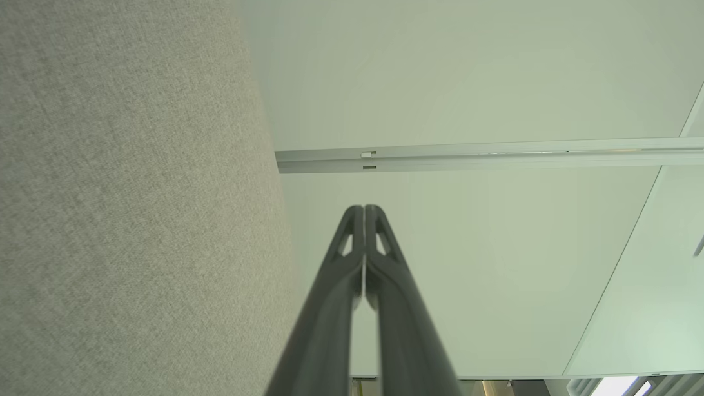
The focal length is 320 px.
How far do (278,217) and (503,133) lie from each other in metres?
0.561

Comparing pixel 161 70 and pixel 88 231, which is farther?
pixel 161 70

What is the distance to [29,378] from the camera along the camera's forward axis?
0.415ft

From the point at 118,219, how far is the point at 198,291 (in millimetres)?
92

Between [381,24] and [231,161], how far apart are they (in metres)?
0.489

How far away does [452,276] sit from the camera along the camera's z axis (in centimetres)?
96.3

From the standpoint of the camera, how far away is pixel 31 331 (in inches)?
5.01

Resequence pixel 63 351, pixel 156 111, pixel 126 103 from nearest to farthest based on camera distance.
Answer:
pixel 63 351 < pixel 126 103 < pixel 156 111

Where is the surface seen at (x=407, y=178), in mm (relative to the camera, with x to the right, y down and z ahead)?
(150, -52, 821)

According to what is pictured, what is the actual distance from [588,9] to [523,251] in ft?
2.017

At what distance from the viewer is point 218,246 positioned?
0.271 metres

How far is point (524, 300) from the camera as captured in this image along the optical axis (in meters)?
0.978

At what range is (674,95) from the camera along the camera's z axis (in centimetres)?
62.5

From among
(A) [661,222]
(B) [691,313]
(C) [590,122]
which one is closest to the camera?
(C) [590,122]

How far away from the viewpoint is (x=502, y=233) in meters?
0.876

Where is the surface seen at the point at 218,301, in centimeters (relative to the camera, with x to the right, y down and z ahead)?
(-11.4, 8.9, 26.8)

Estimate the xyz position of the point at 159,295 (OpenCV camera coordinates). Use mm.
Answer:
(-124, 63, 201)

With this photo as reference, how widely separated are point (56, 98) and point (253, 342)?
280 mm

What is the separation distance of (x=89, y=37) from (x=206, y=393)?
0.258 metres

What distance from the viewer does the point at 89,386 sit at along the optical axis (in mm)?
153

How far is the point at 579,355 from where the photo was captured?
1.082 metres

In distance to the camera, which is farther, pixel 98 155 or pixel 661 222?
pixel 661 222
